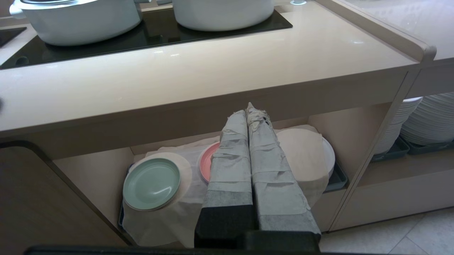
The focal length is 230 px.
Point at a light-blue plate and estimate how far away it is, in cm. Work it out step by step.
Position in the image: (151, 181)
Edge pixels: (124, 198), (179, 171)
Apparent size = sqrt((179 - 124)^2 + (198 - 171)^2) = 61 px
Actual size: about 19.2 cm
Depth = focal length * actual size / apparent size = 230 * 19.2 / 61 = 72.4 cm
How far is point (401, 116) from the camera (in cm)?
73.7
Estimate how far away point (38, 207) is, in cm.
54.6
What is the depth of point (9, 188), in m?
0.48
